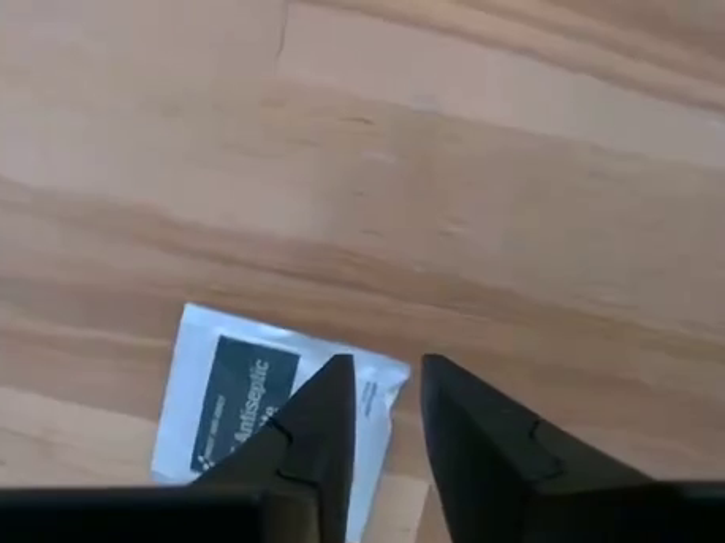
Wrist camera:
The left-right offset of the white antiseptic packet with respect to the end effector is 1.4 inches left.
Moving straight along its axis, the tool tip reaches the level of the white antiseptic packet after 0.7 inches.
